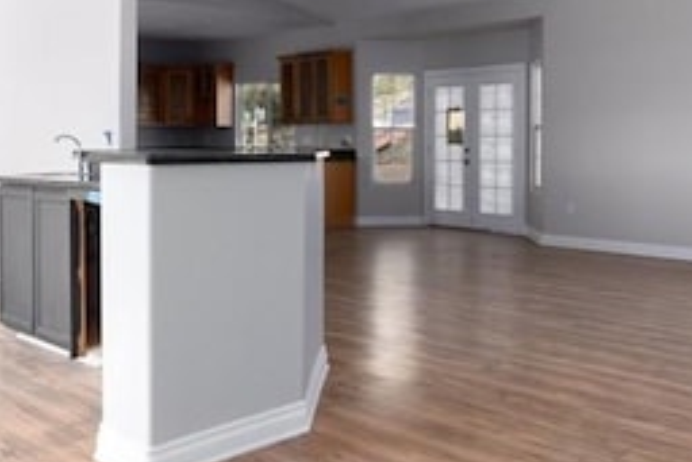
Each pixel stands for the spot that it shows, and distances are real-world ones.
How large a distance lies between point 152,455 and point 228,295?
0.55 metres

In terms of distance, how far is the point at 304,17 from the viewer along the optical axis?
1081 cm

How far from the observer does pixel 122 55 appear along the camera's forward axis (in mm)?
5070

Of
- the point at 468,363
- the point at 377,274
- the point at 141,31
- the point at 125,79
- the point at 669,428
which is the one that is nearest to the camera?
the point at 669,428

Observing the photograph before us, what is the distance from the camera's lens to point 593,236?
8506 millimetres

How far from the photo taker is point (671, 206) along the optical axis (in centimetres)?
774

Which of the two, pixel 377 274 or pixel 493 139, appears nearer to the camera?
pixel 377 274

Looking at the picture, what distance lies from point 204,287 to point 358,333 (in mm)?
2140

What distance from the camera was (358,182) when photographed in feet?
36.0

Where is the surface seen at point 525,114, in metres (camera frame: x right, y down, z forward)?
(2.15, -1.39, 9.63)

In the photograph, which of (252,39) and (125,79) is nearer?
(125,79)

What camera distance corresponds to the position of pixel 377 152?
426 inches

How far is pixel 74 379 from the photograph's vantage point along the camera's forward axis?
162 inches

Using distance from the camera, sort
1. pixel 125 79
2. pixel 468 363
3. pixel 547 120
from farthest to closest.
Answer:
1. pixel 547 120
2. pixel 125 79
3. pixel 468 363

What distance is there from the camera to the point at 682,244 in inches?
303

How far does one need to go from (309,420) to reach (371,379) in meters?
0.69

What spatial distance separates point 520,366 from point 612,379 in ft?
1.52

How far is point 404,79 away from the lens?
10727mm

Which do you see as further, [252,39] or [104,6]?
[252,39]

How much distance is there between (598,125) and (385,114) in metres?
3.30

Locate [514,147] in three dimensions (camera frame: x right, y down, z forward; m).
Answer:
(2.04, -1.02, 9.77)

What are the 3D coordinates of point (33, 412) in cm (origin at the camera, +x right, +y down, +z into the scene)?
(-125, 72, 365)

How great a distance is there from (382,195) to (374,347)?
6.43 m
